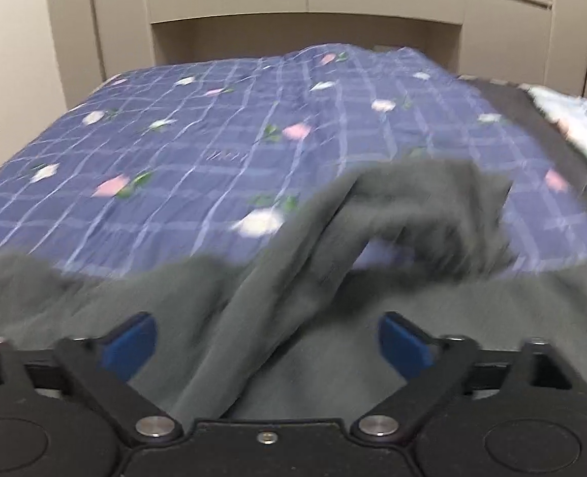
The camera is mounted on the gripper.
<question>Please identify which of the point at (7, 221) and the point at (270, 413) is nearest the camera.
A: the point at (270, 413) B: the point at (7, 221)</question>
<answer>A: the point at (270, 413)</answer>
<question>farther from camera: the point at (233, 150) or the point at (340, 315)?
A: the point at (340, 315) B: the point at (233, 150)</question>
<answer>B: the point at (233, 150)</answer>
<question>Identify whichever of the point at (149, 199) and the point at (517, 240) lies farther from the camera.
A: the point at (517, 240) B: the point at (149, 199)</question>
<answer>B: the point at (149, 199)</answer>
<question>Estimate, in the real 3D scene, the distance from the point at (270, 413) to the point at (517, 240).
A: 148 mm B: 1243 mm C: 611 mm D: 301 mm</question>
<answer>D: 301 mm</answer>
